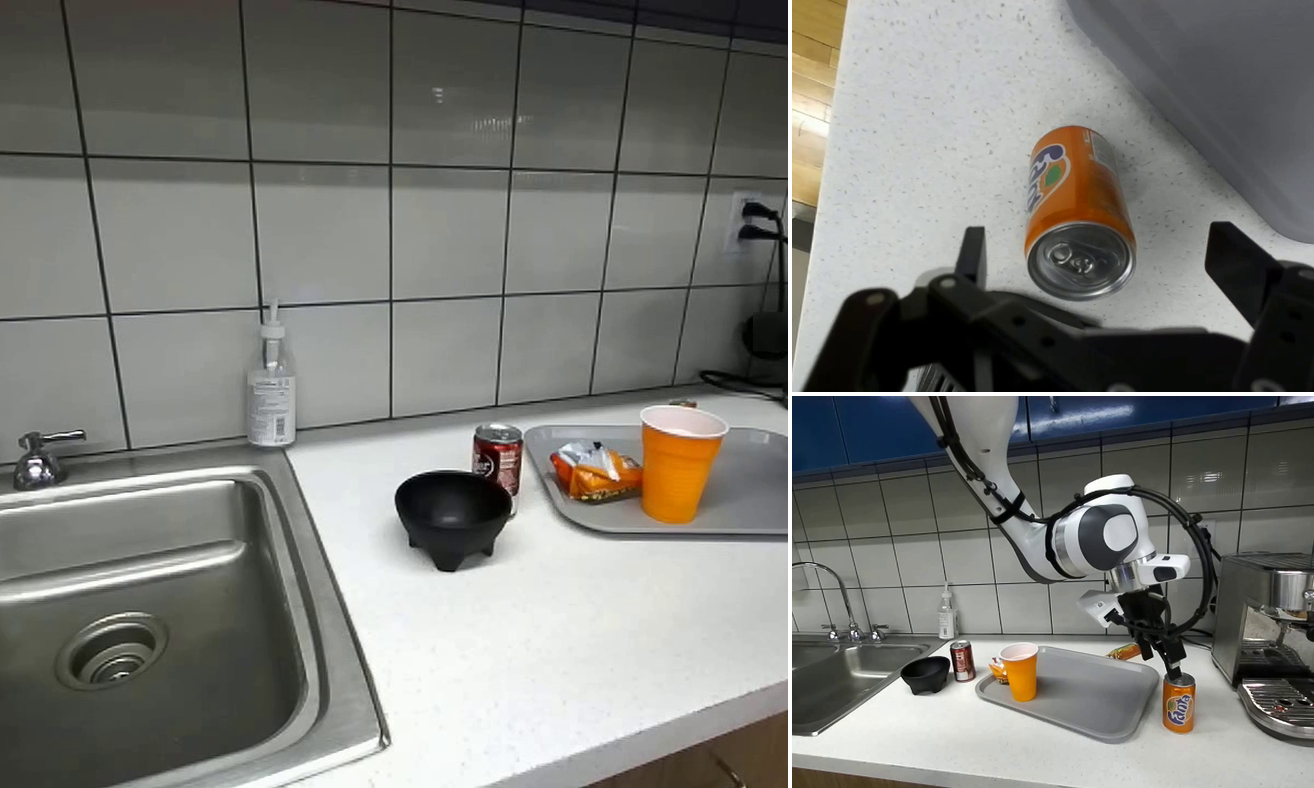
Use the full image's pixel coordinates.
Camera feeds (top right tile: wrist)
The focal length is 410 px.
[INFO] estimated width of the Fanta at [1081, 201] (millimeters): 53
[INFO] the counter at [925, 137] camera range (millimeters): 285
